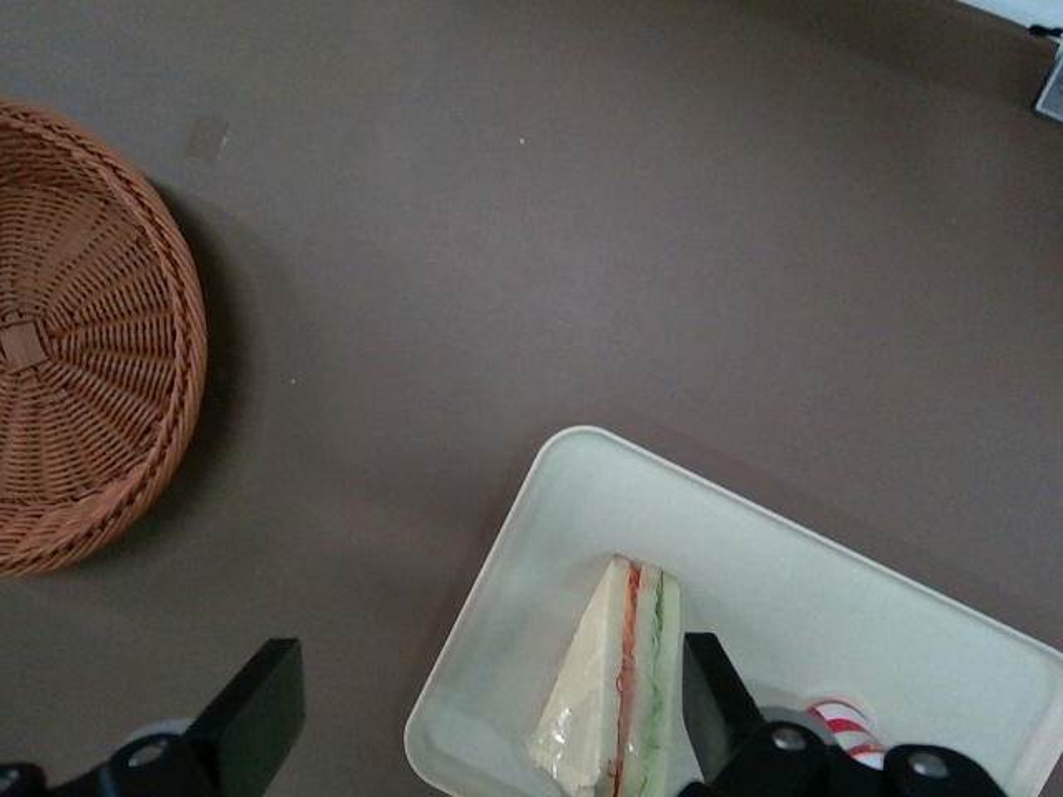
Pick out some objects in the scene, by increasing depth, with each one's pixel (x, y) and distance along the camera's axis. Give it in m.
1. wrapped sandwich: [603, 729], 0.342 m
2. white plastic tray: [804, 618], 0.420 m
3. brown wicker basket: [103, 327], 0.432 m

